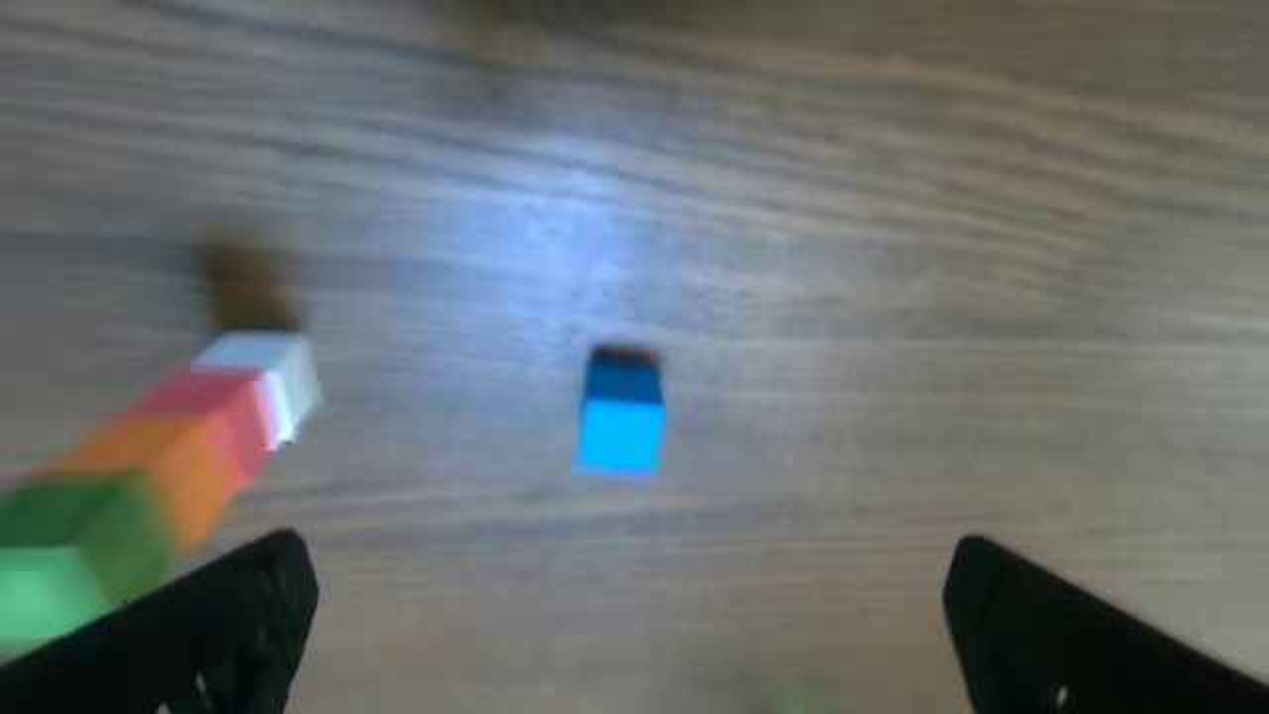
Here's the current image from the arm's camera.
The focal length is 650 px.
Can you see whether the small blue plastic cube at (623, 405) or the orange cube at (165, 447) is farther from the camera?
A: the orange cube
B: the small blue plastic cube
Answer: B
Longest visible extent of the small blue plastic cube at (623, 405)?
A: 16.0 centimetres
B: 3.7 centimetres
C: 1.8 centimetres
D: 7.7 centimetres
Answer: B
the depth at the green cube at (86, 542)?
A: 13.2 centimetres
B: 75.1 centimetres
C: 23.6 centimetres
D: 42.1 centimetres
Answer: A
